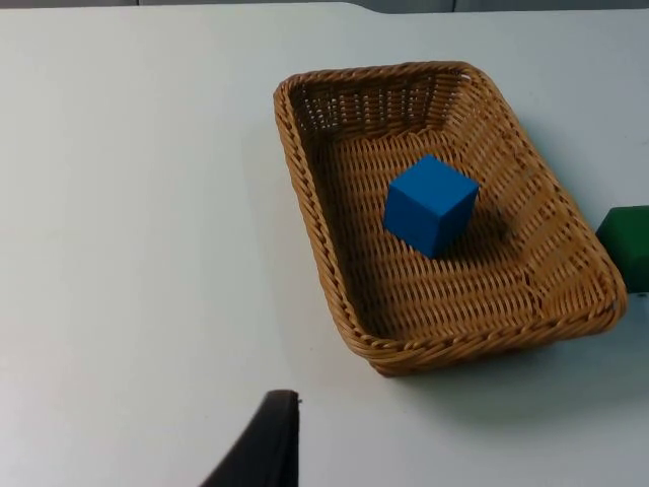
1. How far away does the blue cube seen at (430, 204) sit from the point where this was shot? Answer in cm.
46.4 centimetres
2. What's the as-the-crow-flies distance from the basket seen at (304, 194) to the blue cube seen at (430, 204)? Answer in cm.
9.4 centimetres
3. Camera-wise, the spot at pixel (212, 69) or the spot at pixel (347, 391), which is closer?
the spot at pixel (347, 391)
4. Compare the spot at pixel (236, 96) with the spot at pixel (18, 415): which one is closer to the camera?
the spot at pixel (18, 415)
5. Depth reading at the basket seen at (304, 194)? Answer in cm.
46.4 centimetres
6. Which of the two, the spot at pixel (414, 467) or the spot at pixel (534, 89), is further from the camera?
the spot at pixel (534, 89)
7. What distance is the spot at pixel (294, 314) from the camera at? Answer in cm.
47.2 centimetres
